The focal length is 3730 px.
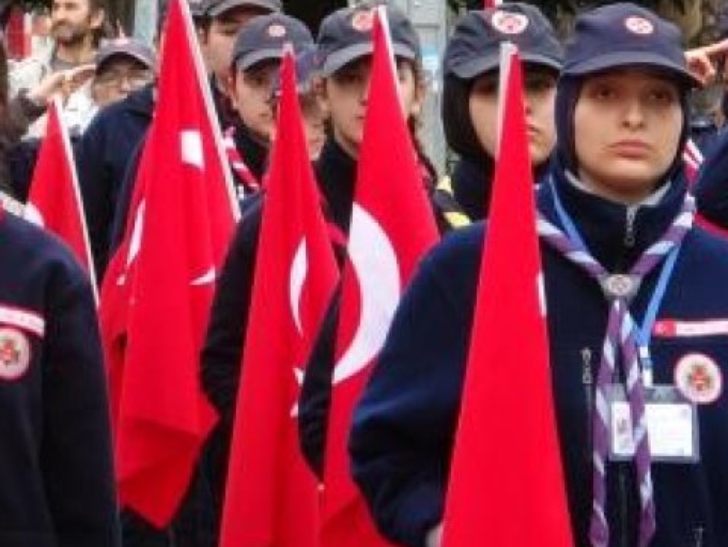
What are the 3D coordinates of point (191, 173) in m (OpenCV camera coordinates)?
(-0.47, -0.27, 10.18)

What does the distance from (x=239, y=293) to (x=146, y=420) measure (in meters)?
1.16

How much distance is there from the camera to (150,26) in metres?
30.5

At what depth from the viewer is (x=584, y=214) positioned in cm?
585

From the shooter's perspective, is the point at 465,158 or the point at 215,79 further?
the point at 215,79

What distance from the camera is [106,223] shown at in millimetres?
12192

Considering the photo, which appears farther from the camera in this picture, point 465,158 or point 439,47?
point 439,47

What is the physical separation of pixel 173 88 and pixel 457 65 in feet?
9.78

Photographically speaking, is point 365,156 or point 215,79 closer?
point 365,156

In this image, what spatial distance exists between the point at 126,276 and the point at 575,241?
197 inches

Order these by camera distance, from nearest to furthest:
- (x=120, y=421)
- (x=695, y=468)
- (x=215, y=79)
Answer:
(x=695, y=468) → (x=120, y=421) → (x=215, y=79)

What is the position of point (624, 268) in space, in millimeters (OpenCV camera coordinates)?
(405, -7, 5825)

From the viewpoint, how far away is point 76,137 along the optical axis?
12707 mm

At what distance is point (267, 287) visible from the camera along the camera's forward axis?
27.4 feet

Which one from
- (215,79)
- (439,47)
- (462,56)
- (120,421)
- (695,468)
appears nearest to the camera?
(695,468)

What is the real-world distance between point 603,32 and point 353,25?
235 centimetres

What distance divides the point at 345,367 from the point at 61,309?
5.42 feet

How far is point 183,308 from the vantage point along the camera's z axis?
10.0 meters

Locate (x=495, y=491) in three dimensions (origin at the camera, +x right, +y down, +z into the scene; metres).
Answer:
(0.20, 0.33, 5.60)

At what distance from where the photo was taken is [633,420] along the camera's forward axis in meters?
5.65

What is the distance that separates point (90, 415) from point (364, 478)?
48 centimetres

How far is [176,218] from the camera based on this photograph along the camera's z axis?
33.0ft

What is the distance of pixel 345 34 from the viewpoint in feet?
26.9
